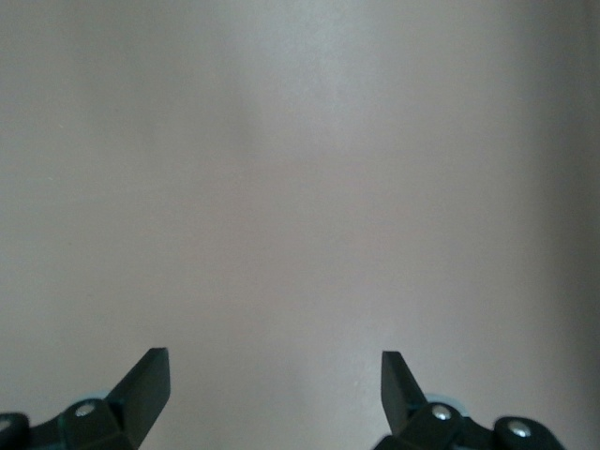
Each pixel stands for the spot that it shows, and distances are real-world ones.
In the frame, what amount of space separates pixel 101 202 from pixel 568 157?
52.6cm

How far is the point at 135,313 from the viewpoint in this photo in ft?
1.334

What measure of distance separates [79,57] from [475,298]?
0.515 meters

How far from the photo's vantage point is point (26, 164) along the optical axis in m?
0.393

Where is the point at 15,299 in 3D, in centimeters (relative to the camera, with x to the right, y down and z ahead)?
(-32.1, 8.2, 40.2)

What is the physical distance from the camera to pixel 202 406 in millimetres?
415

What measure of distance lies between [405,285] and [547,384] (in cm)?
20.9

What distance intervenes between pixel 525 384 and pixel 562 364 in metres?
0.050

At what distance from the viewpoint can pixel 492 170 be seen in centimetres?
40.6

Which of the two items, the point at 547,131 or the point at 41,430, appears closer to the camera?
the point at 41,430

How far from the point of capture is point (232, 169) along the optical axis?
15.72 inches

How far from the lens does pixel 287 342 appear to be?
41.3 cm

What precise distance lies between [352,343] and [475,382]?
15.3 centimetres

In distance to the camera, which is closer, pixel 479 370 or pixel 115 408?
pixel 115 408

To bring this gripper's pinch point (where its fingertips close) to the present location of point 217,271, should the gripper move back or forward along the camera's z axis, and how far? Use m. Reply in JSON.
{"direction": "forward", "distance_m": 0.243}

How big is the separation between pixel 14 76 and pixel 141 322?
299 mm

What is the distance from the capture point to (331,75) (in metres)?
0.396

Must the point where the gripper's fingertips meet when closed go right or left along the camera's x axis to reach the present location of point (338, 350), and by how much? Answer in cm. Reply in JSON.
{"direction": "right", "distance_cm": 5.3}

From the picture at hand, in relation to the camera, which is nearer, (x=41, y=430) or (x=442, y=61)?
(x=41, y=430)

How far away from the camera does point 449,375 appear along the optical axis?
420 mm

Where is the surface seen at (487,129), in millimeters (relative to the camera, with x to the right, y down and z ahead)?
(207, -108, 403)

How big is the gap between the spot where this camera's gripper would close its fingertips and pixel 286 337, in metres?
0.258

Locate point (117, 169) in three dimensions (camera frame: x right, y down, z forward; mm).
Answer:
(-203, -63, 397)

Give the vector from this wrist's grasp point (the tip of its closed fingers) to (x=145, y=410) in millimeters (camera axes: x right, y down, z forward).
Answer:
(-44, 5, -37)

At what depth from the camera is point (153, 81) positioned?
391 millimetres
